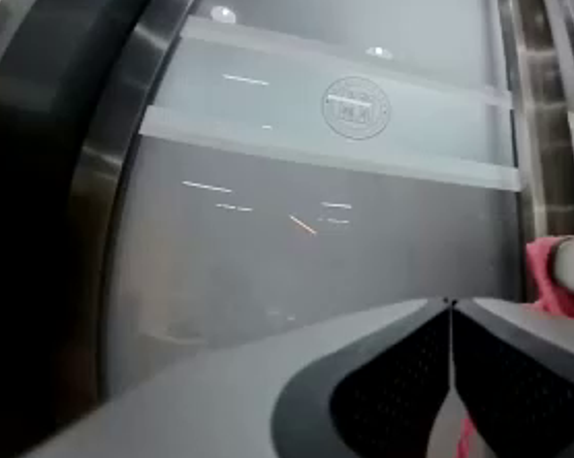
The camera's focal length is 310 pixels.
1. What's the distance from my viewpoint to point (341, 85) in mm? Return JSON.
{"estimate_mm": 538}
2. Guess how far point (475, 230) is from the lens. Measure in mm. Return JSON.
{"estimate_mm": 493}
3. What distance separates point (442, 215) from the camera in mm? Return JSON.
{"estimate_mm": 500}
